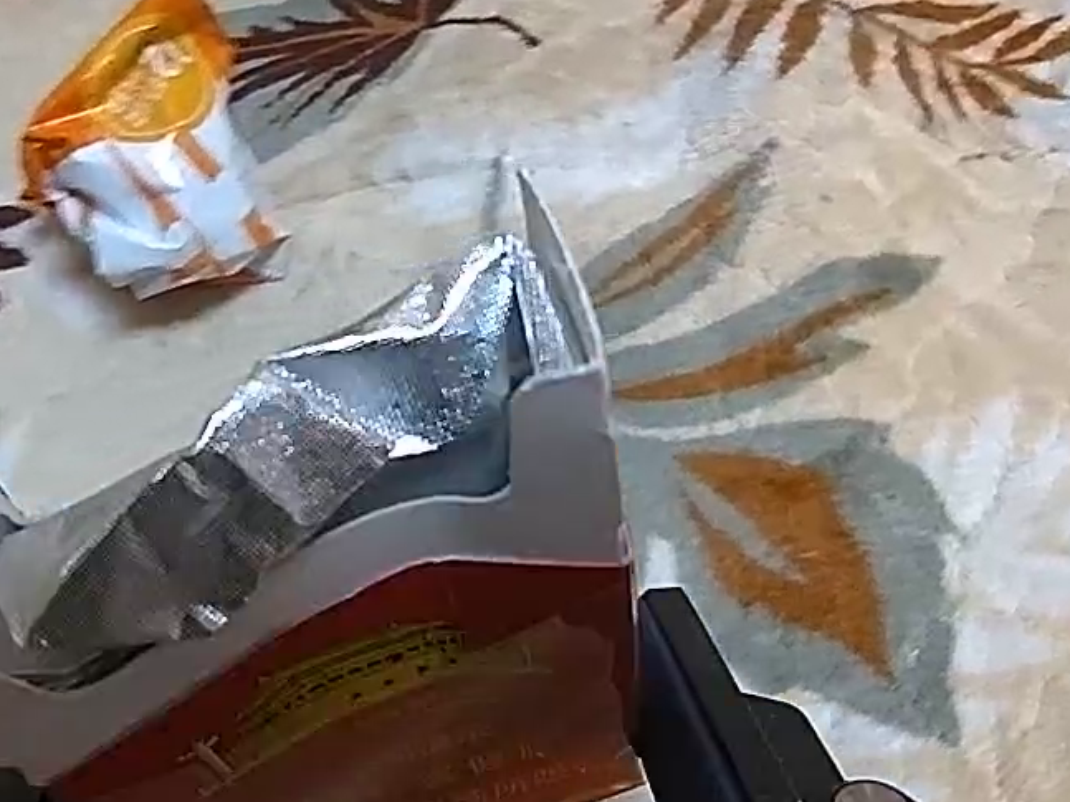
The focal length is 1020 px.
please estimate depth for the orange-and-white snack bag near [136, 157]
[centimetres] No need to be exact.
about 22 centimetres
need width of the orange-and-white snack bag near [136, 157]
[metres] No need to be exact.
about 0.05 metres
